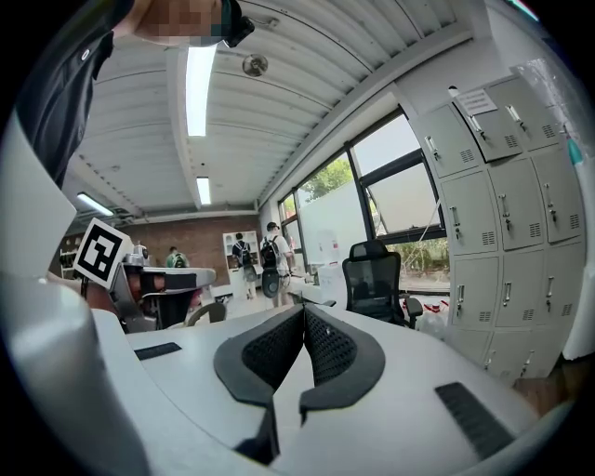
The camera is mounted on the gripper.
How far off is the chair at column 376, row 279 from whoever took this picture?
It's roughly 106.6 centimeters from the lens.

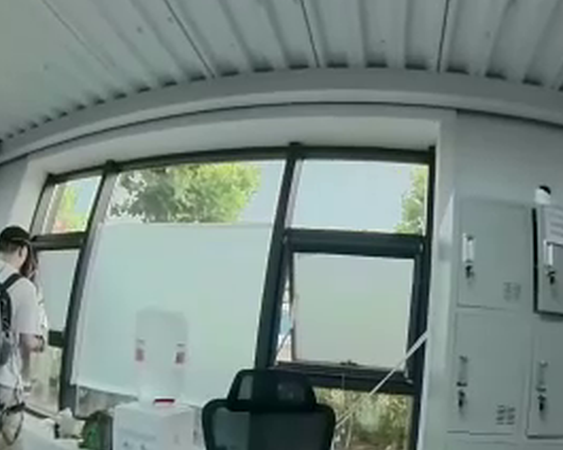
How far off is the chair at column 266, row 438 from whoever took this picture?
It's roughly 103.2 centimeters from the lens.

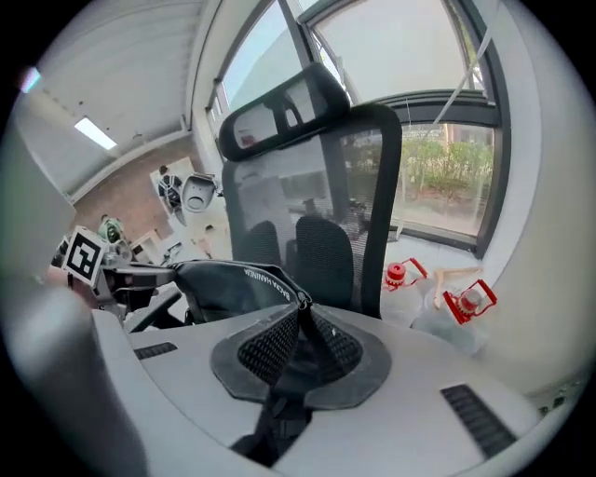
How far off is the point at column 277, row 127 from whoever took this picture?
It's roughly 28.6 centimeters from the lens.

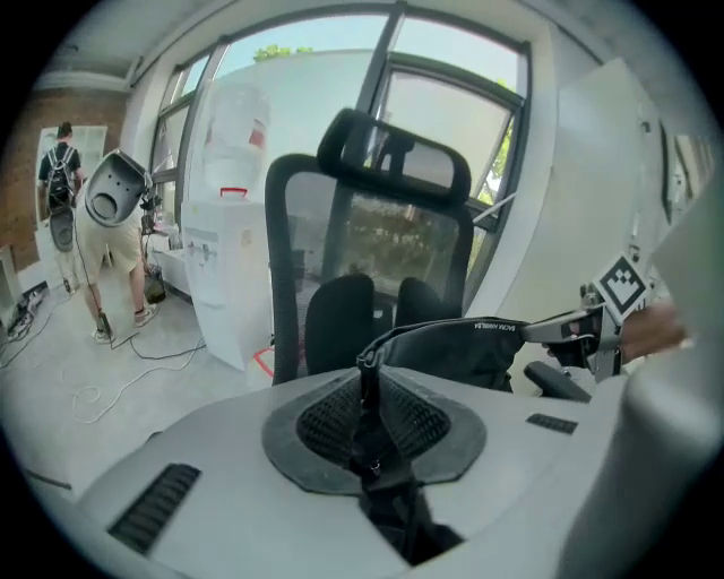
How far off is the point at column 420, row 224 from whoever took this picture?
It's roughly 37.0 centimeters from the lens.

